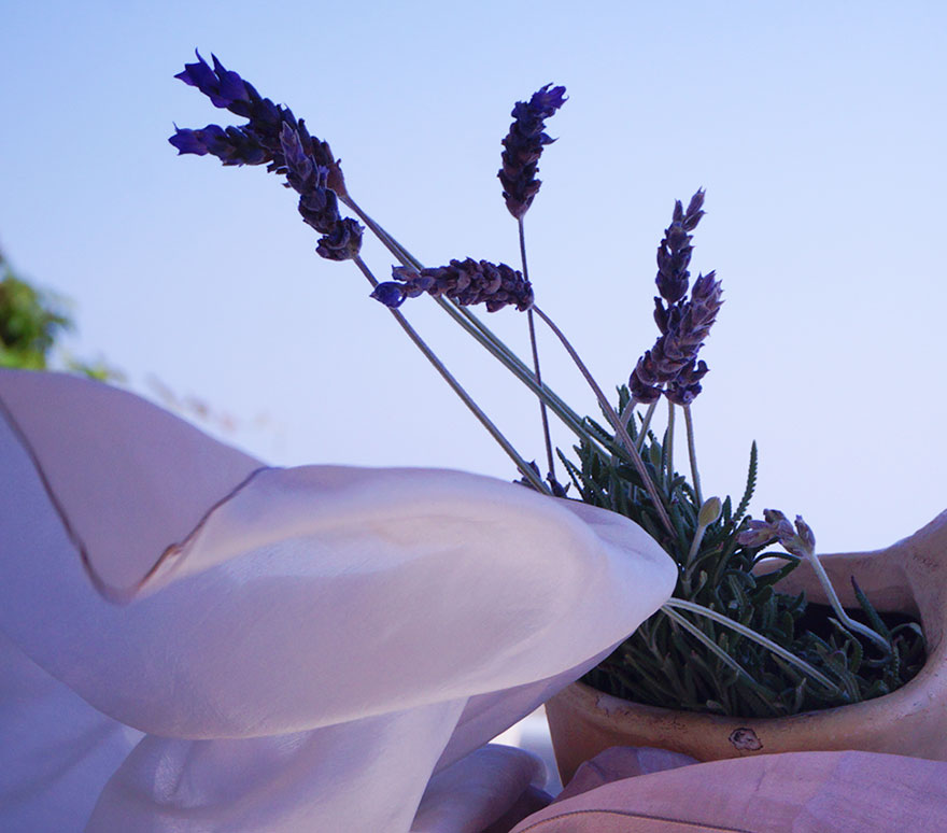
The thin green stem located at (536,355) has a depth from the camera of 41.8 cm.
